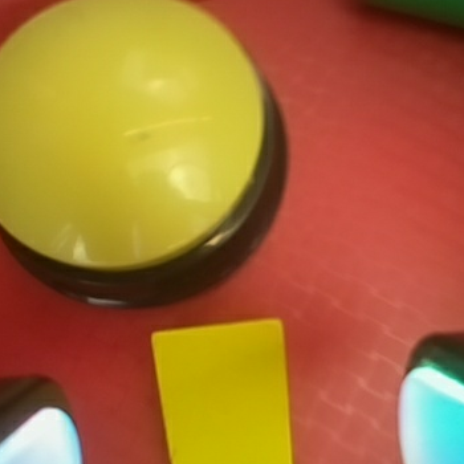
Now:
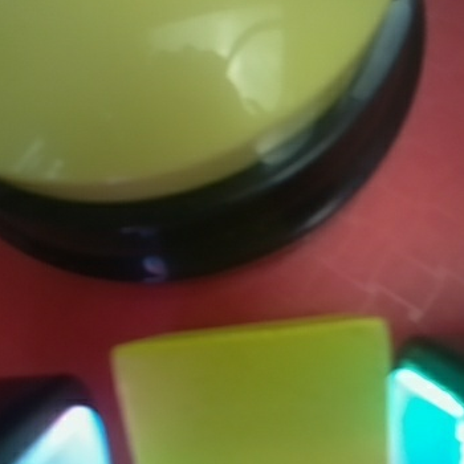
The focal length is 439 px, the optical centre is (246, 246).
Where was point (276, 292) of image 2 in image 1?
[216, 306]
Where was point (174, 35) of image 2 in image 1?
[143, 164]
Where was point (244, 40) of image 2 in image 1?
[183, 165]
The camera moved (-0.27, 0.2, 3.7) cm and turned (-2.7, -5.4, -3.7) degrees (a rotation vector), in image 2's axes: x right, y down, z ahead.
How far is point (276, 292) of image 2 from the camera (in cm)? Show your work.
Match in image 1: (216, 306)
Lens distortion: small
Corrected for the turn = (216, 306) rotated by (2.7, 5.4, 3.7) degrees = (254, 284)
Shift in x = 254 - 276 = -22 px
Pixels from centre = 254 - 246 = 8 px
Depth = (focal length * move right - pixels from centre * move ahead) / shift = (439 * (-0.27) - 8 * 3.7) / (-22) = (-118.53 - 29.6) / (-22) = -148.13 / (-22) = 6.7 cm
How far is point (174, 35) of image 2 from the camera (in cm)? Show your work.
Match in image 1: (143, 164)
Lens distortion: small
Corrected for the turn = (143, 164) rotated by (2.7, 5.4, 3.7) degrees = (191, 139)
Shift in y = 139 - 35 = 104 px
Pixels from centre = 139 - 246 = -107 px
Depth = (focal length * move down - pixels from centre * move ahead) / shift = (439 * 0.2 - (-107) * 3.7) / 104 = (87.8 - (-395.9)) / 104 = 483.7 / 104 = 4.7 cm
